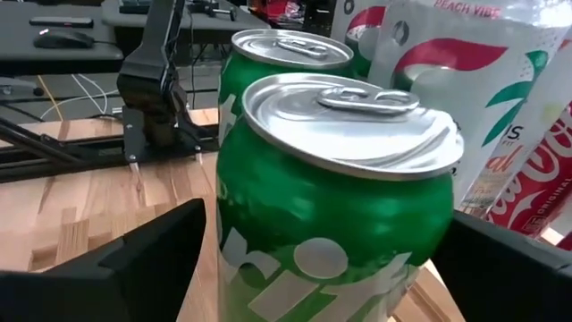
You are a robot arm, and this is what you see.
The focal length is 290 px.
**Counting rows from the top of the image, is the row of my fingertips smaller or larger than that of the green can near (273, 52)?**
larger

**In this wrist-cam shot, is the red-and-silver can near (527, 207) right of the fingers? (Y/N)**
Y

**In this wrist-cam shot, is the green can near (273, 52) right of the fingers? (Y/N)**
N

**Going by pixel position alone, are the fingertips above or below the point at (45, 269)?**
above

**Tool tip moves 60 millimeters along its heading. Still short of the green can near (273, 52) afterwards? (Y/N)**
N

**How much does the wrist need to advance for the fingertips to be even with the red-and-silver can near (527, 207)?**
7 centimeters

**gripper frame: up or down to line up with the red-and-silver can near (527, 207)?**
down

